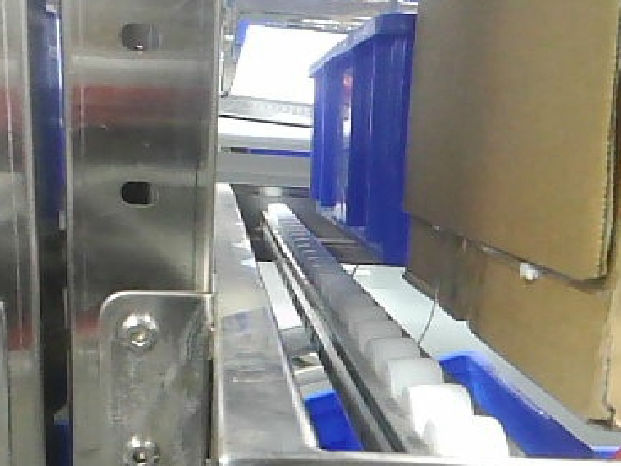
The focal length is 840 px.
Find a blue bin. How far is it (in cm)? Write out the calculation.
Pixel: (363, 76)
Opposite edges: (357, 236), (364, 26)
Span in the image = √((364 - 357)² + (236 - 26)²) = 210 px
Actual span ≈ 17.7 cm
Depth = focal length · actual span / span in the image = 840 · 17.7 / 210 = 70.8 cm
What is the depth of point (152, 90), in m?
0.264
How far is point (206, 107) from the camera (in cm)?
26.7
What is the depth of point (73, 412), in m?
0.299
